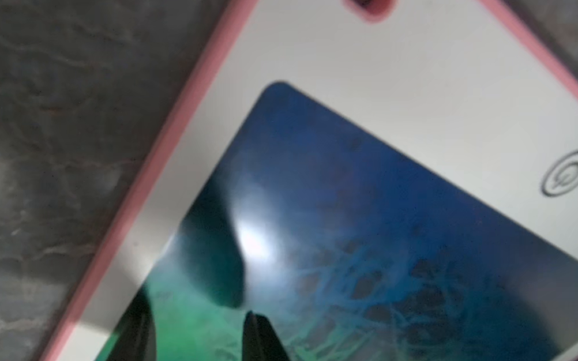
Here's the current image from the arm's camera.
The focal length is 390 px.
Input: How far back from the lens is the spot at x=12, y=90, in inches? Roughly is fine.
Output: Close to 2 in.
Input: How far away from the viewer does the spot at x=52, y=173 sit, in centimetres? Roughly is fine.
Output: It's roughly 6 cm from the lens.
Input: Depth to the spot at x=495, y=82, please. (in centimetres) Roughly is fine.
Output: Close to 9 cm.
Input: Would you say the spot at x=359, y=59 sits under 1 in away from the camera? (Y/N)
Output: N
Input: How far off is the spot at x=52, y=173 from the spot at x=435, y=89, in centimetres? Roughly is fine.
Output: approx 7 cm
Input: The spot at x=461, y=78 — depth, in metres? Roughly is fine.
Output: I'd estimate 0.08 m.
